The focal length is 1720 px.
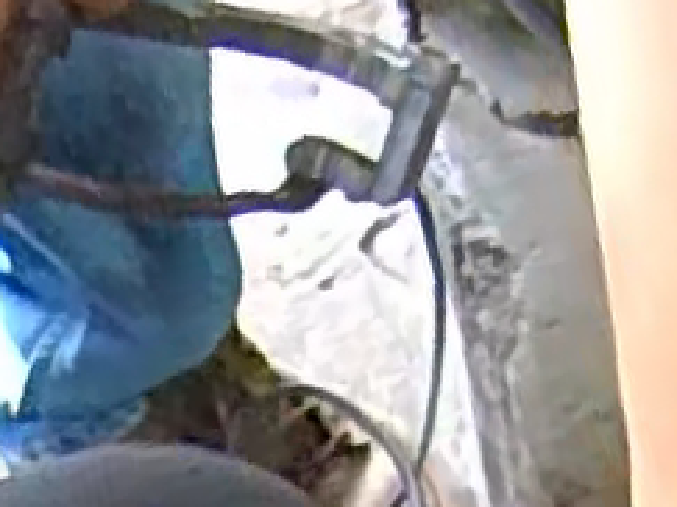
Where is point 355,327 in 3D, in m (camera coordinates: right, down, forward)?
(0.010, 0.041, 0.973)

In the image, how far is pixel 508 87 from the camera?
0.748m

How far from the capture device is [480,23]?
30.18 inches

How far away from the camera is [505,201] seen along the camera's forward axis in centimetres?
71.5

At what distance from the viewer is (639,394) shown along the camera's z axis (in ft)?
1.252

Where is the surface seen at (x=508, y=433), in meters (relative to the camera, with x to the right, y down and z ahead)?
(0.066, 0.069, 0.665)

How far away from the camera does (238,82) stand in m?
1.128

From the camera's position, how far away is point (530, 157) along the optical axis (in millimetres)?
723

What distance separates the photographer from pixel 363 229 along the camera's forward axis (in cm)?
102.3

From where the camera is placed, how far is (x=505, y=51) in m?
0.750

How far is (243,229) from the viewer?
40.06 inches

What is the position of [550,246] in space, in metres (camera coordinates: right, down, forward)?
(0.085, -0.003, 0.687)
